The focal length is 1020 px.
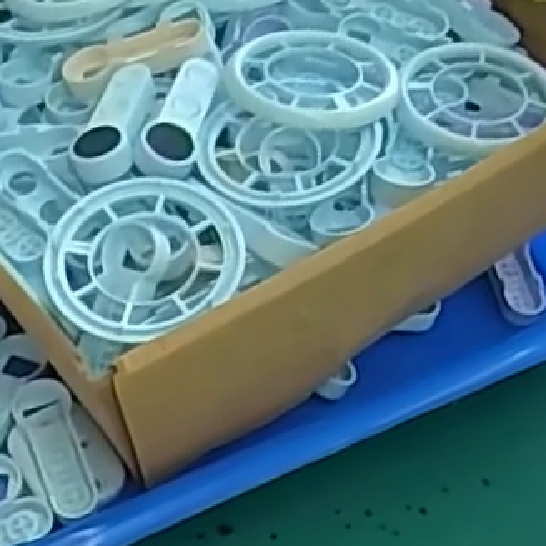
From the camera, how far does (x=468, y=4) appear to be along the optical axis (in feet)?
1.20

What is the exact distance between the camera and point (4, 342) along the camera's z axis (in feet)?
1.14

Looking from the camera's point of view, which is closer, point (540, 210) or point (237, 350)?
point (237, 350)

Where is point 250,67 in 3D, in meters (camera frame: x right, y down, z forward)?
(-0.007, -0.068, 0.334)

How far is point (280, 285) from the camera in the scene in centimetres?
27.3

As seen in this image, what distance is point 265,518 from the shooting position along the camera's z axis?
1.059 feet

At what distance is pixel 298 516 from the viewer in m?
0.32

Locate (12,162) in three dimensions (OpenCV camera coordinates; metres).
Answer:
(-0.083, -0.035, 0.318)

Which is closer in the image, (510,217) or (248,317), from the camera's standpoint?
(248,317)

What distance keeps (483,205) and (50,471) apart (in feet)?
0.51

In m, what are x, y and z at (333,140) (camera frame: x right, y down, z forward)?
(0.019, -0.041, 0.318)

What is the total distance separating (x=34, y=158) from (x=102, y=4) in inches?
2.64

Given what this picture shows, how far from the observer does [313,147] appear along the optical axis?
12.50 inches

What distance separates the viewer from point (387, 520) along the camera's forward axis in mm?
326

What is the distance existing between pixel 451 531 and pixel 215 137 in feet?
0.48

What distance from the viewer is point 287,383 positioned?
314mm

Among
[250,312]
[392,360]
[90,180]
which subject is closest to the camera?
[250,312]

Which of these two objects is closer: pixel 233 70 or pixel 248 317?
pixel 248 317

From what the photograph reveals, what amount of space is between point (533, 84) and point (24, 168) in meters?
0.17

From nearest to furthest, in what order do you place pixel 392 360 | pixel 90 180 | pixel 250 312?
pixel 250 312 → pixel 90 180 → pixel 392 360

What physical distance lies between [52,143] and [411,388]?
139 mm

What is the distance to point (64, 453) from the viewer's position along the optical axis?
1.058 feet

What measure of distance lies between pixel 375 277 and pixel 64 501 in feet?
0.39
